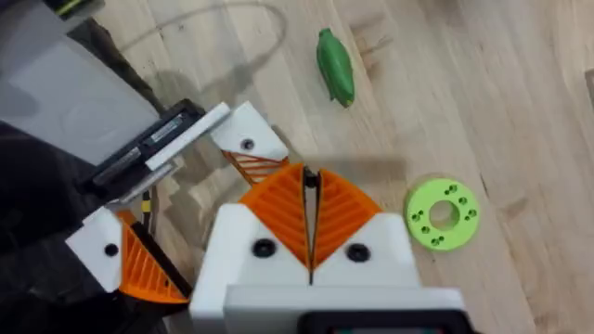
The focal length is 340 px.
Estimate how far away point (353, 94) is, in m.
0.399
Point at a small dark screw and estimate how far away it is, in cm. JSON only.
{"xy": [357, 250], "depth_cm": 14.3}
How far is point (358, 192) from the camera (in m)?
0.176
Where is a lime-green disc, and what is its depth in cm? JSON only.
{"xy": [442, 239], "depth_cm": 41.5}
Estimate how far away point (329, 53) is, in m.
0.395
